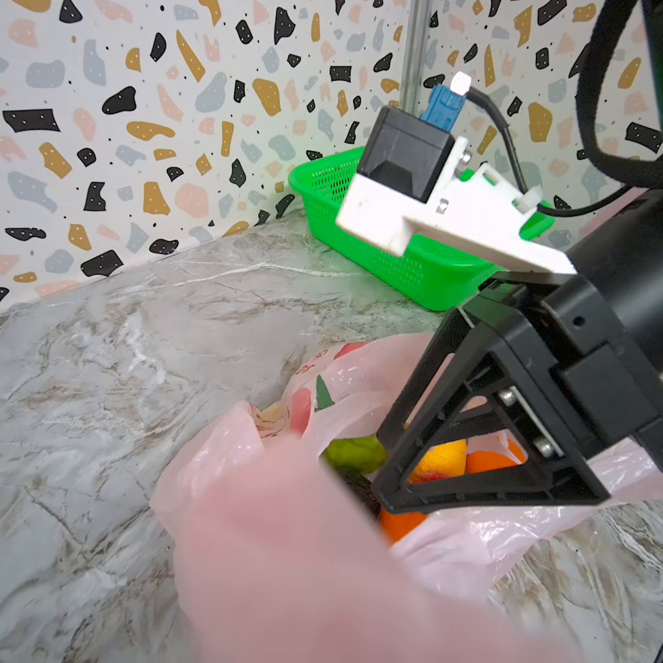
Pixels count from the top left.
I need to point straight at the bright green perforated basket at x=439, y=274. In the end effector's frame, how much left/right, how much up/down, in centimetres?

14.0 centimetres to the right, then 4.9 centimetres down.

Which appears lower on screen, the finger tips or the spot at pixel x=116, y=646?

The spot at pixel x=116, y=646.

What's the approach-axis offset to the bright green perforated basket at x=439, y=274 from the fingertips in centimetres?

Approximately 39.1 centimetres.

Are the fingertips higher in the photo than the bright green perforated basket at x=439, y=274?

No.

